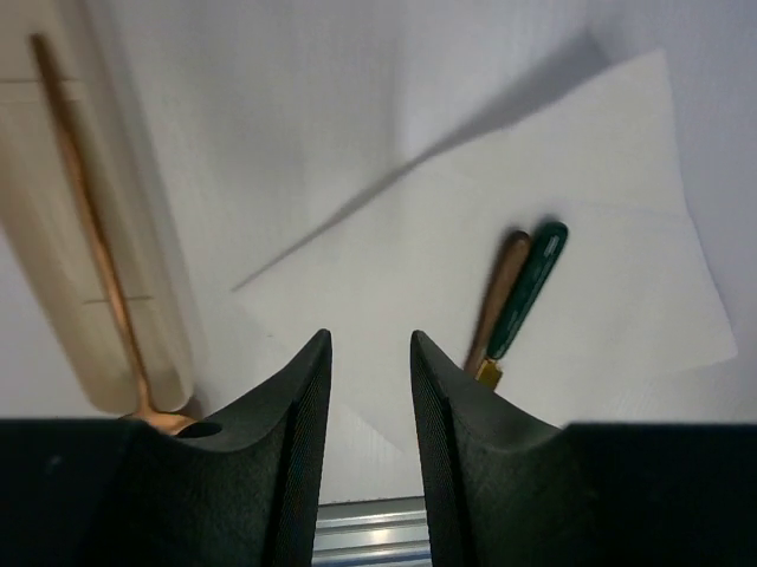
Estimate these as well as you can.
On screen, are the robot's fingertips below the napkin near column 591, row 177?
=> Yes
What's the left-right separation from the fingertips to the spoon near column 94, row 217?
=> Left 11.5cm
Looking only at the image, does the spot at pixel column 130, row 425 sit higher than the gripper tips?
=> No
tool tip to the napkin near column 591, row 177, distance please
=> 13.4cm
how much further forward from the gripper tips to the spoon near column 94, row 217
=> 6.4cm
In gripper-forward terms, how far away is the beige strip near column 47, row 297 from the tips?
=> 5.1cm
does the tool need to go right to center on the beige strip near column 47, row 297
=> No
